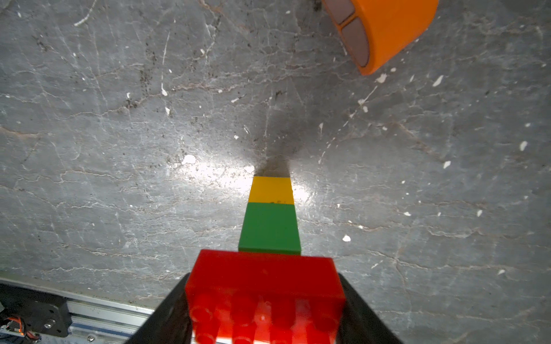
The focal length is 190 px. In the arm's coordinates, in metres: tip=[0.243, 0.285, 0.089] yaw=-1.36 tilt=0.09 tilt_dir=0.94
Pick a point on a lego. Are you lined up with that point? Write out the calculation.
Lego: at (270, 297)
Going straight down, the gripper lands at: (266, 282)
Gap right in the image ≈ 0.002 m
Gap up in the image ≈ 0.011 m, after correcting for the viewing angle (in raw pixels, the point is below the landing spot)
Image right, in the arm's axes = (cos(yaw), sin(yaw)) = (cos(-1.36), sin(-1.36)) = (0.209, -0.978)
Image up, in the arm's axes = (-sin(yaw), cos(yaw)) = (0.978, 0.209)
Move = gap right × image right + gap up × image up = 0.002 × (0.209, -0.978) + 0.011 × (0.978, 0.209) = (0.011, 0.000) m
Goal = tip + move = (0.243, 0.285) + (0.011, 0.000) = (0.254, 0.285) m
Distance to move = √(0.011² + 0.000²) = 0.011 m
Lined up (within 0.02 m)? 0.011 < 0.02, so yes
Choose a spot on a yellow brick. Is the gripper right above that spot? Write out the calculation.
Yellow brick: at (270, 189)
Going straight down, the gripper lands at: (266, 282)
Gap right in the image ≈ -0.001 m
Gap up in the image ≈ 0.016 m
Image right, in the arm's axes = (cos(yaw), sin(yaw)) = (cos(-1.36), sin(-1.36)) = (0.209, -0.978)
Image up, in the arm's axes = (-sin(yaw), cos(yaw)) = (0.978, 0.209)
Move = gap right × image right + gap up × image up = -0.001 × (0.209, -0.978) + 0.016 × (0.978, 0.209) = (0.015, 0.004) m
Goal = tip + move = (0.243, 0.285) + (0.015, 0.004) = (0.258, 0.289) m
Distance to move = √(0.015² + 0.004²) = 0.016 m
Lined up (within 0.02 m)? 0.016 < 0.02, so yes
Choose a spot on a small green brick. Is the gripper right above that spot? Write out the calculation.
Small green brick: at (270, 228)
Going straight down, the gripper lands at: (266, 282)
Gap right in the image ≈ 0.001 m
Gap up in the image ≈ 0.012 m
Image right, in the arm's axes = (cos(yaw), sin(yaw)) = (cos(-1.36), sin(-1.36)) = (0.209, -0.978)
Image up, in the arm's axes = (-sin(yaw), cos(yaw)) = (0.978, 0.209)
Move = gap right × image right + gap up × image up = 0.001 × (0.209, -0.978) + 0.012 × (0.978, 0.209) = (0.012, 0.002) m
Goal = tip + move = (0.243, 0.285) + (0.012, 0.002) = (0.255, 0.287) m
Distance to move = √(0.012² + 0.002²) = 0.012 m
Lined up (within 0.02 m)? 0.012 < 0.02, so yes
